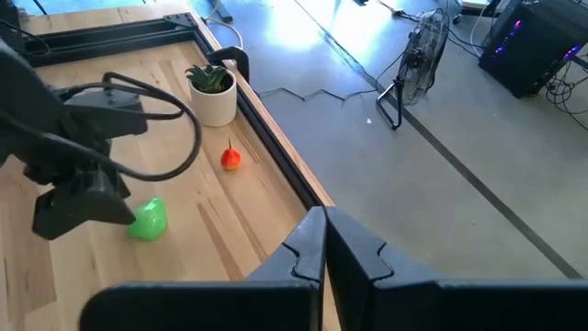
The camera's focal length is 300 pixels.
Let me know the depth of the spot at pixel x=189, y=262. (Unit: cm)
The spot at pixel x=189, y=262 appears at a camera distance of 38.0 centimetres.
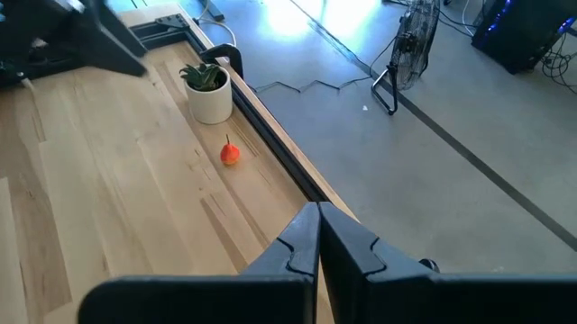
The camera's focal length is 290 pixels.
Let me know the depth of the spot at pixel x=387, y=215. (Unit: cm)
The spot at pixel x=387, y=215 appears at a camera distance of 142.8 centimetres.
